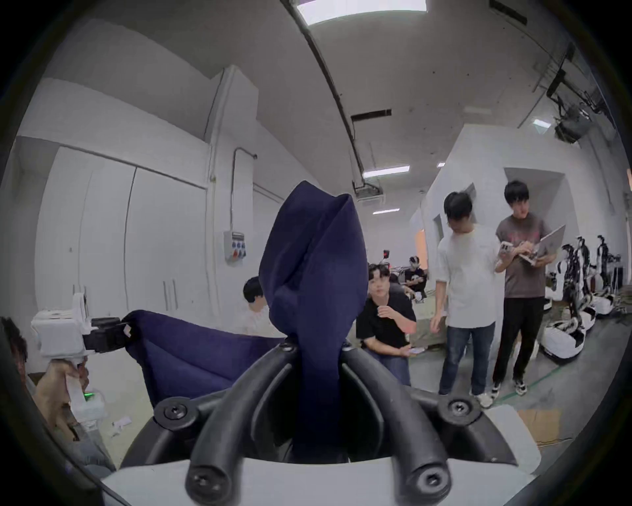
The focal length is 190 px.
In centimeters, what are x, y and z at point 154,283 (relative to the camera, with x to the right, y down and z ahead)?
(-159.5, 30.0, 139.1)

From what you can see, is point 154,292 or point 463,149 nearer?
point 154,292

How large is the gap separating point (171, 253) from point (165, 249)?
8.9 cm

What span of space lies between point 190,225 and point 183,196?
370mm

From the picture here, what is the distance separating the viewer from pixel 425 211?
3810 millimetres

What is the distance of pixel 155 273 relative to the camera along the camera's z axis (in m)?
1.413

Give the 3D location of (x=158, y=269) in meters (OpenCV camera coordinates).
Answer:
(-1.595, 0.167, 1.462)

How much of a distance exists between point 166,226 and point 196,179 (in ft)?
2.732

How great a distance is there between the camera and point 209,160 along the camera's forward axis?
2288mm

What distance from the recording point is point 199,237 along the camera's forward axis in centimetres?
212.0

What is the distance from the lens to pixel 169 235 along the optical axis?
163.3 centimetres

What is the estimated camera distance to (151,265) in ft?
4.502

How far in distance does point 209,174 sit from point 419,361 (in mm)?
3827

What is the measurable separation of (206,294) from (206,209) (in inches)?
45.20

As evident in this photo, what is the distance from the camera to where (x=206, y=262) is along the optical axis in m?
2.178

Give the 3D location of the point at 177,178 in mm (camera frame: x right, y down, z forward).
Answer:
(-1662, -898, 1735)

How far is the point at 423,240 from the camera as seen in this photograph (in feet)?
13.484

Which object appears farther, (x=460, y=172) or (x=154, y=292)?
(x=460, y=172)

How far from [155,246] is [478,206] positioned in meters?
3.902

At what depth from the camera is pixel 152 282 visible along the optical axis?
1362mm
